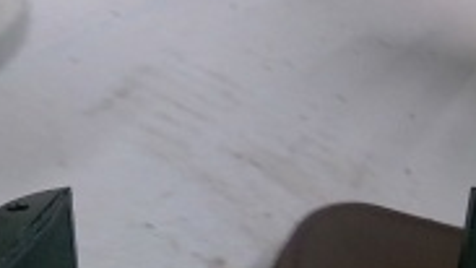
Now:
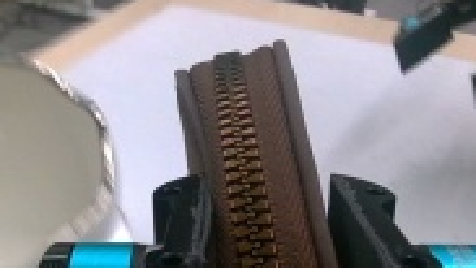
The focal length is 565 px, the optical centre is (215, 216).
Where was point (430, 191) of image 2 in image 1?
[390, 67]
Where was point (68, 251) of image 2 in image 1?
on the gripper
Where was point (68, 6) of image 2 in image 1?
out of view
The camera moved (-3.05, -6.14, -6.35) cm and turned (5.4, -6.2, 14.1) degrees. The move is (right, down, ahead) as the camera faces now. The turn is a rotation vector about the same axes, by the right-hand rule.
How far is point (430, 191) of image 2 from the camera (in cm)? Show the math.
In image 1: (390, 67)
Lens distortion: small
With the camera's turn undone = (390, 67) rotated by (-5.4, 6.2, -14.1) degrees = (417, 72)
Parallax in y = 72 - 191 = -119 px
Pixels from centre = 72 - 216 = -144 px
Depth = (focal length × move down - pixels from centre × move ahead) / parallax = (565 × (-6.14) - (-144) × (-6.35)) / (-119) = (-3469.1 - 914.4) / (-119) = -4383.5 / (-119) = 36.8 cm
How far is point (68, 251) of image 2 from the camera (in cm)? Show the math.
In image 1: it moves with the camera, so can't triangulate
Depth ≈ 9.3 cm
